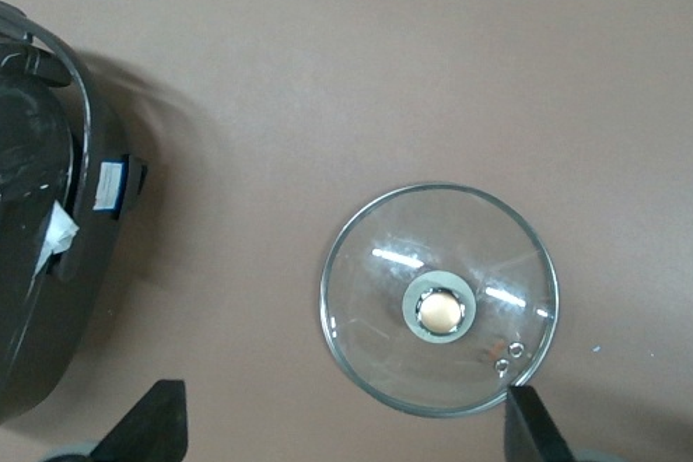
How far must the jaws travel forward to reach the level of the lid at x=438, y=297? Around 13.1 inches forward.
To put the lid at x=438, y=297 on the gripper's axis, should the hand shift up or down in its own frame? It's down in the gripper's frame.
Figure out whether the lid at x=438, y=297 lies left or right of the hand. Right for the lid at x=438, y=297.
